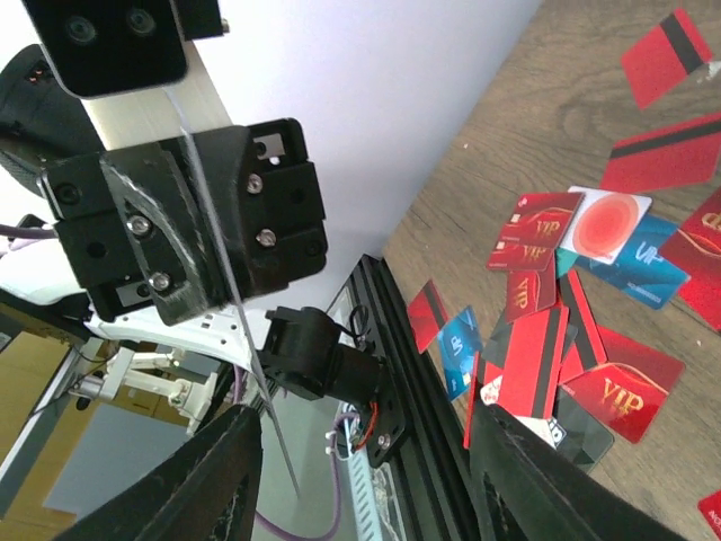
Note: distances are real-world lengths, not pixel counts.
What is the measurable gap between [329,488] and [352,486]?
6.4cm

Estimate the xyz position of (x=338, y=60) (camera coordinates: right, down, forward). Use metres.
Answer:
(-0.029, -0.312, 0.650)

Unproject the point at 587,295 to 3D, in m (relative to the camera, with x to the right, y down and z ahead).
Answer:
(0.169, 0.019, 0.322)

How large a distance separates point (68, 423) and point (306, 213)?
4175 millimetres

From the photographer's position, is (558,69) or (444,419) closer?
(444,419)

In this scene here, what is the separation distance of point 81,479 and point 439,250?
12.232 feet

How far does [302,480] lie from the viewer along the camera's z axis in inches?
24.16

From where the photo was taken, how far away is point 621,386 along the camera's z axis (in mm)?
269

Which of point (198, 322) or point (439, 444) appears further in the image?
point (198, 322)

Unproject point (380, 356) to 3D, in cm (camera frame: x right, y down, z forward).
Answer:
(2.7, 10.6, 53.9)

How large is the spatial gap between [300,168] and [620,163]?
28.5 centimetres

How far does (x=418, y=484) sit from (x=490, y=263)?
0.721 ft

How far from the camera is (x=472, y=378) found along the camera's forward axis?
1.291ft

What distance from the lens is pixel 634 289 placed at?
0.29m

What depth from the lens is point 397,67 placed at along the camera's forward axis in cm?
66.4

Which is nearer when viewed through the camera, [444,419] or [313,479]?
[444,419]

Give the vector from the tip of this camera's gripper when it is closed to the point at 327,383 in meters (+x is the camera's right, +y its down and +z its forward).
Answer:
(-0.036, 0.091, 0.392)

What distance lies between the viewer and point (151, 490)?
2.30 inches

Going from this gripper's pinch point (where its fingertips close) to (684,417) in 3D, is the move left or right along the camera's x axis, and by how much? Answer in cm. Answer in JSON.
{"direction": "right", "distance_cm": 17.2}

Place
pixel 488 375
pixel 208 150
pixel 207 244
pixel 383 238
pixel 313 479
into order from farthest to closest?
pixel 383 238 > pixel 313 479 > pixel 488 375 > pixel 208 150 > pixel 207 244

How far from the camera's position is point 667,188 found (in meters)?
0.30

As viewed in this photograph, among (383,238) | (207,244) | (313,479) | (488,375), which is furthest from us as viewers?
(383,238)

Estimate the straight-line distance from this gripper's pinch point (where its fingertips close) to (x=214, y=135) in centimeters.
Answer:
11.4

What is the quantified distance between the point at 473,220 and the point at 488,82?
1.018ft

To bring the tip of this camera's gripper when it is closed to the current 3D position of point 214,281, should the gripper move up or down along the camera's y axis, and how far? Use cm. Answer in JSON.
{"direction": "up", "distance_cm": 3.2}

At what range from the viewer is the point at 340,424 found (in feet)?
1.87

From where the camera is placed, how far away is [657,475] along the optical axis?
231 millimetres
